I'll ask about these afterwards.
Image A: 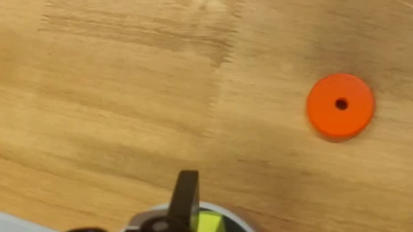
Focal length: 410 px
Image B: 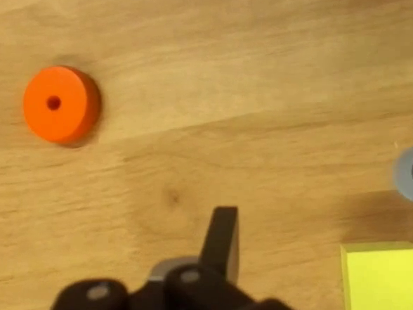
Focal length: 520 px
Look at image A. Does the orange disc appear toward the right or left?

Right

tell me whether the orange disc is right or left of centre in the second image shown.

Left

